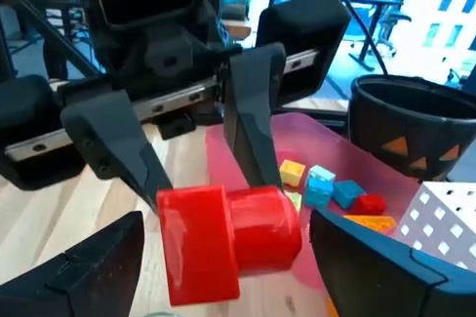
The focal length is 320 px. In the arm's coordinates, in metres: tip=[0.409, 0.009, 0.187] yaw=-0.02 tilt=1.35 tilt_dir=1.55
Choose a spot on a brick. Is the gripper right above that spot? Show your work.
Brick: at (229, 239)
Going straight down, the gripper lands: below the image
Offset right in the image ~ -0.005 m
Offset up in the image ~ -0.021 m (measured parallel to the ground, though from here the point appears above the landing spot)
Image right, in the arm's axes = (cos(yaw), sin(yaw)) = (cos(-0.02), sin(-0.02)) = (1.000, -0.020)
Image up, in the arm's axes = (-sin(yaw), cos(yaw)) = (0.020, 1.000)
Move = offset right * image right + offset up * image up = -0.005 * (1.000, -0.020) + (-0.021) * (0.020, 1.000) = (-0.005, -0.021) m
Target = tip + move = (0.409, 0.009) + (-0.005, -0.021) = (0.404, -0.012) m
Length of the move = sqrt((-0.005)**2 + (-0.021)**2) = 0.022 m
Lined up (within 0.02 m)? 0.022 >= 0.02, so no
